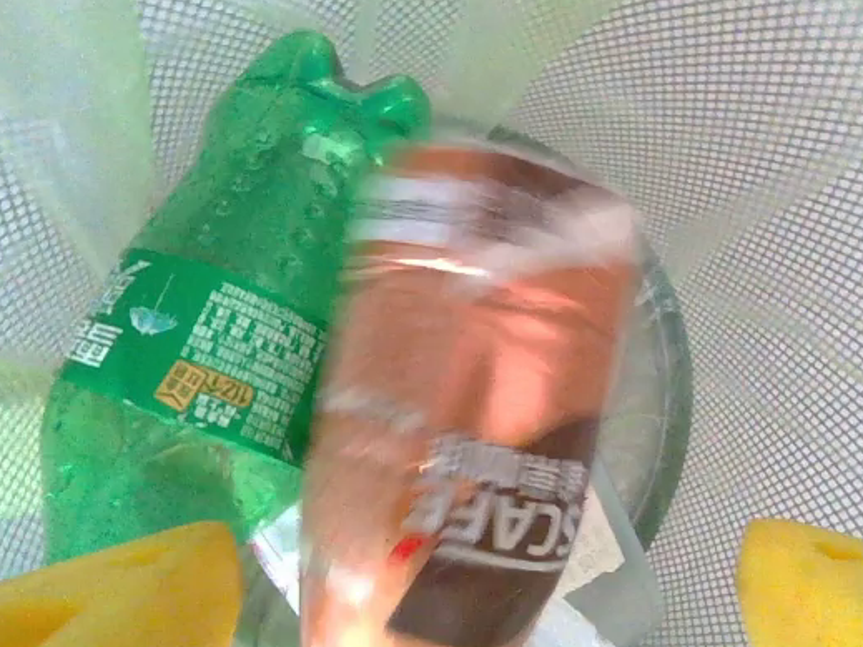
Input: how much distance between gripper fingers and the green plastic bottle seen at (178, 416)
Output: 7.1 cm
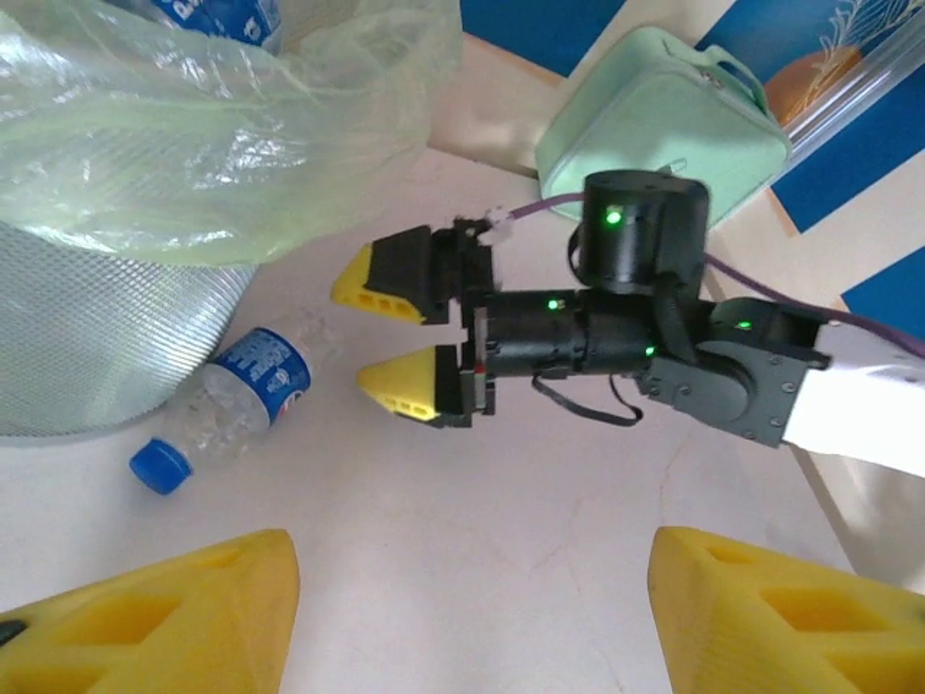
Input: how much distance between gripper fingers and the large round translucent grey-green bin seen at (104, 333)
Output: 23.0 cm
